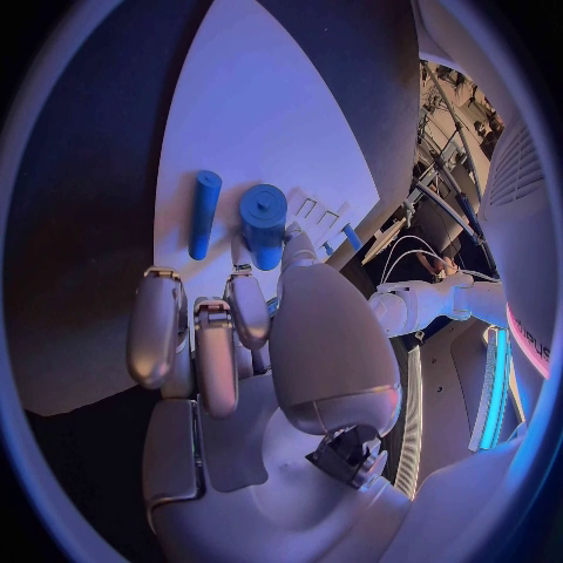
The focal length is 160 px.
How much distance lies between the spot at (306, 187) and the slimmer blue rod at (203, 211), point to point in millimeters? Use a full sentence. Going straight from the spot at (306, 187) to the slimmer blue rod at (203, 211) covers 102 mm.
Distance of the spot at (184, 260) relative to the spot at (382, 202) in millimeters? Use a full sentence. From the spot at (382, 202) to the spot at (184, 260) it is 460 mm.
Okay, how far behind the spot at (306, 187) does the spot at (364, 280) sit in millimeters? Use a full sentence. The camera's distance to the spot at (364, 280) is greater than its distance to the spot at (306, 187) by 1866 mm.
